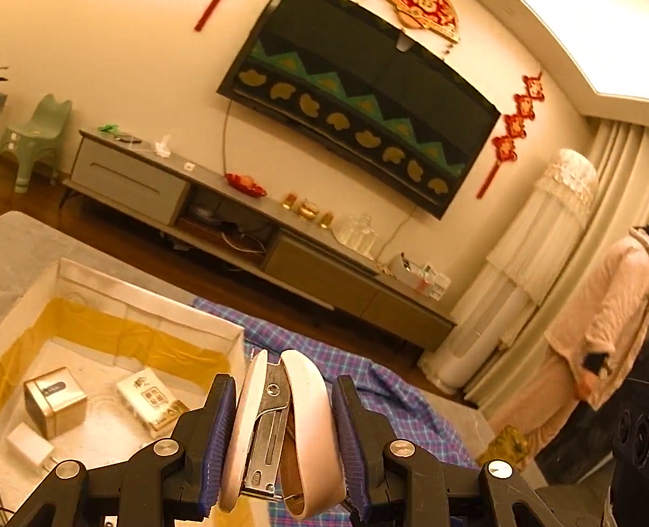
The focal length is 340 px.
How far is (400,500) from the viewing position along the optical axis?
0.208 feet

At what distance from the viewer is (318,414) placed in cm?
9.9

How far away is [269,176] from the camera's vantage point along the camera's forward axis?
1.783m

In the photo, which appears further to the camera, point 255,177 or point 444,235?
point 444,235

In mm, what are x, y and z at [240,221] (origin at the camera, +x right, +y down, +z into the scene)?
(-466, -238, 1838)

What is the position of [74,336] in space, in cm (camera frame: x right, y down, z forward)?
(-28.6, 7.9, 30.1)

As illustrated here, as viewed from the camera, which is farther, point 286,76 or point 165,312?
point 286,76

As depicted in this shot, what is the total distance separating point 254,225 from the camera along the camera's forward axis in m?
1.849

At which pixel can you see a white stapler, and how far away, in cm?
(286, 426), 9.9 cm

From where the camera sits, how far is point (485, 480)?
64 millimetres

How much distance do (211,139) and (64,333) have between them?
5.157 ft

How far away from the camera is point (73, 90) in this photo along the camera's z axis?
1.337 meters

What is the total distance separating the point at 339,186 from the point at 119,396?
67.16 inches

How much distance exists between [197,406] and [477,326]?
6.161ft

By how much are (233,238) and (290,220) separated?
299mm

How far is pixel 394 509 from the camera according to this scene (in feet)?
0.208

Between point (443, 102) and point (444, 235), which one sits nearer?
point (443, 102)

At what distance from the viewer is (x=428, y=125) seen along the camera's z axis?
1.692 meters
